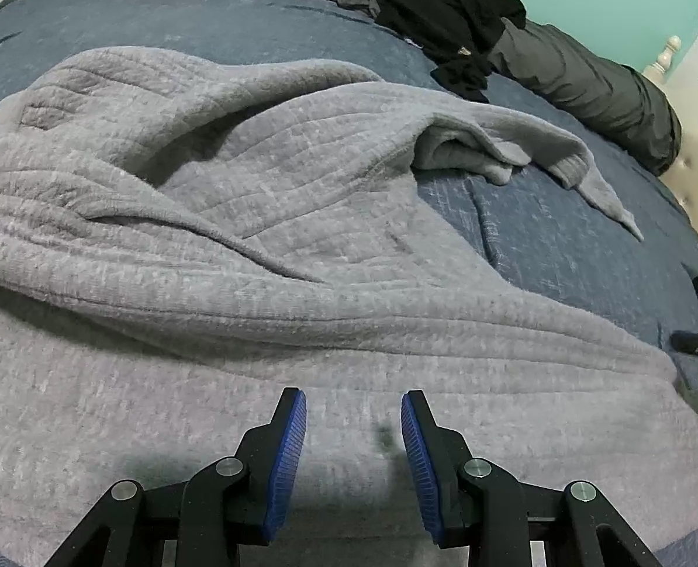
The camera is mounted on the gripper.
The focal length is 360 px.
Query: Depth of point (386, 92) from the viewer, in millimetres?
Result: about 247 millimeters
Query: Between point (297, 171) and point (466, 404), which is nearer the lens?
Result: point (466, 404)
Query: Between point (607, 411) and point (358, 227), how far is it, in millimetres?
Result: about 211 millimeters
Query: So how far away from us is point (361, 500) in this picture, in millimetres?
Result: about 118 millimeters
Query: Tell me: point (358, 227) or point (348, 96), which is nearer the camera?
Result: point (358, 227)
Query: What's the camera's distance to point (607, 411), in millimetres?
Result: about 190 millimeters
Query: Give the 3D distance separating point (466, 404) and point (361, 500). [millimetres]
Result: about 74 millimeters
